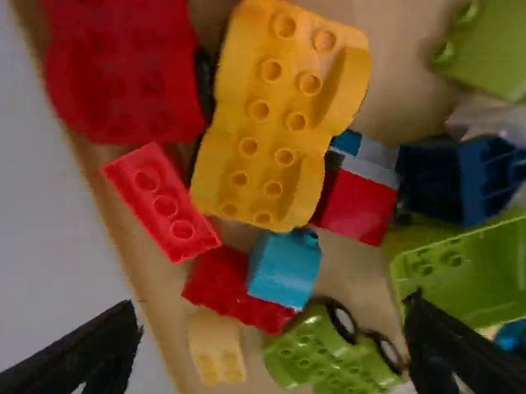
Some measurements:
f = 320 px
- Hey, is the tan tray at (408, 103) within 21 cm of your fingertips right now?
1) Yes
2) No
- 1
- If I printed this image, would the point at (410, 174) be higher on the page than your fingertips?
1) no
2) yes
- 2
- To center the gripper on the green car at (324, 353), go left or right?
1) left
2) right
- 2
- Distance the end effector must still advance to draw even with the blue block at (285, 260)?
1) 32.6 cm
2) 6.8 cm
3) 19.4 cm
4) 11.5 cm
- 2
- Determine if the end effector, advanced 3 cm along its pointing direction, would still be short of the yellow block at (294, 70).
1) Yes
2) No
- 1
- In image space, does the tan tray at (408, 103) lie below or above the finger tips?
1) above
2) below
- 1
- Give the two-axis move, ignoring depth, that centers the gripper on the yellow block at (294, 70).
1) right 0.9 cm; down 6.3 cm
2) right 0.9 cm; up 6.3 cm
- 2
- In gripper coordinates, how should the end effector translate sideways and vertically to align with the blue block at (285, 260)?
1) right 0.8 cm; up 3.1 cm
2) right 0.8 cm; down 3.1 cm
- 2
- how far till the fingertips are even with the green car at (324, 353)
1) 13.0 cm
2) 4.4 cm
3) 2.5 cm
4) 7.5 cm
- 4
